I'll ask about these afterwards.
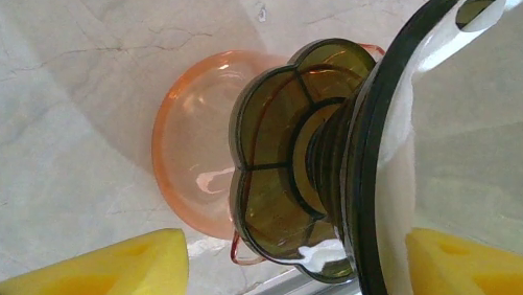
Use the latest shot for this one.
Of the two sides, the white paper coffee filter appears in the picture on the right.
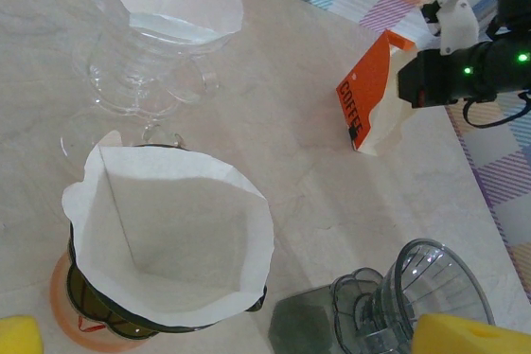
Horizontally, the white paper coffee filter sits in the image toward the left.
